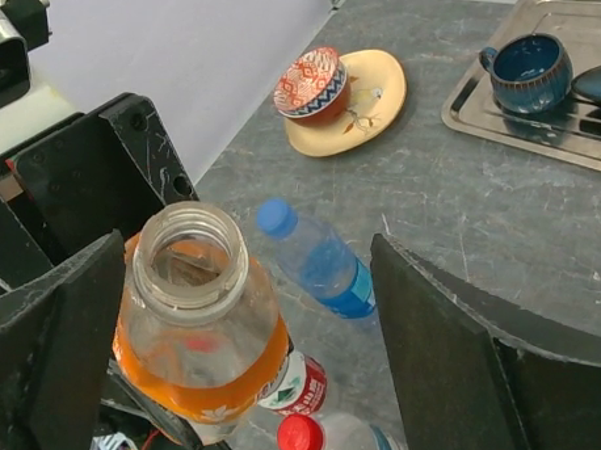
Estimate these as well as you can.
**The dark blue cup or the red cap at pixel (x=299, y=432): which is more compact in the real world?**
the red cap

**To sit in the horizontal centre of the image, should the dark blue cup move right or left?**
left

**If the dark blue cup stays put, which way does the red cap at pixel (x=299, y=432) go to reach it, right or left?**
right

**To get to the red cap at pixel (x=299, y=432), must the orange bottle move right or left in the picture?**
right

